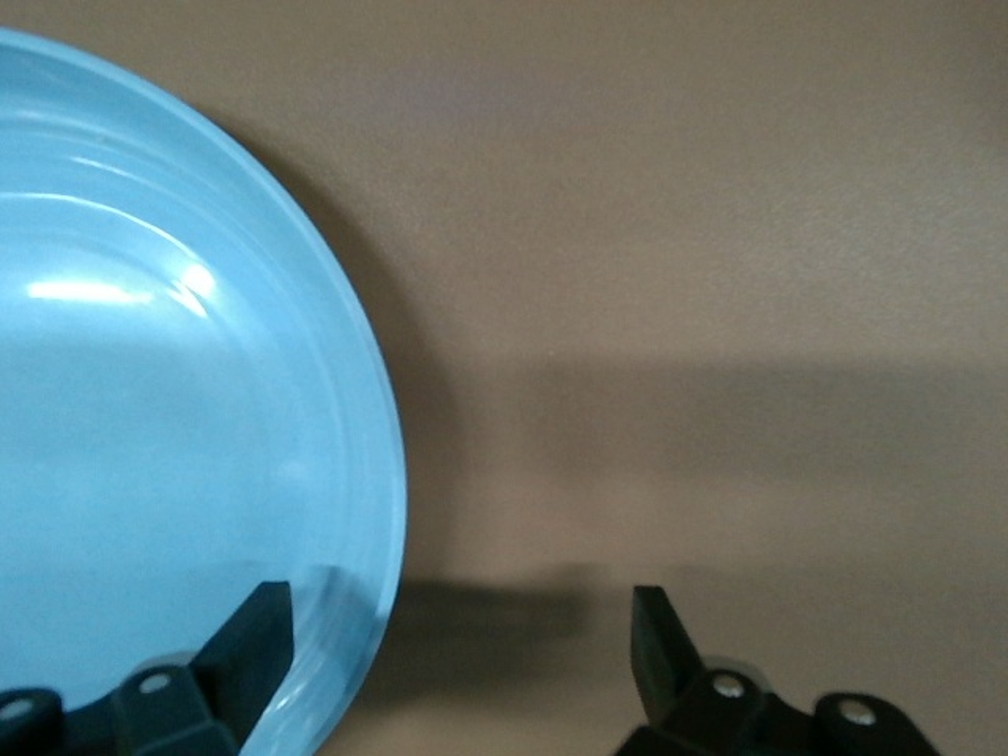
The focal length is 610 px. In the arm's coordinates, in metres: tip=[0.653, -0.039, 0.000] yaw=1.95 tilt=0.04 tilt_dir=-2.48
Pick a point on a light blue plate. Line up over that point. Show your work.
Light blue plate: pixel (200, 448)
Where the gripper would land: (467, 602)
Offset right in the picture ≈ -0.066 m
Offset up in the picture ≈ 0.045 m
Picture right, in the arm's axes = (cos(yaw), sin(yaw)) = (cos(1.95), sin(1.95)) = (-0.370, 0.929)
Picture up, in the arm's axes = (-sin(yaw), cos(yaw)) = (-0.929, -0.370)
Move = offset right · picture right + offset up · picture up = -0.066 · (-0.370, 0.929) + 0.045 · (-0.929, -0.370) = (-0.017, -0.078) m
New position = tip + move = (0.653, -0.039) + (-0.017, -0.078) = (0.636, -0.117) m
Distance to move = √((-0.017)² + (-0.078)²) = 0.080 m
Lined up before moving (within 0.02 m)? 0.080 ≥ 0.02, so no
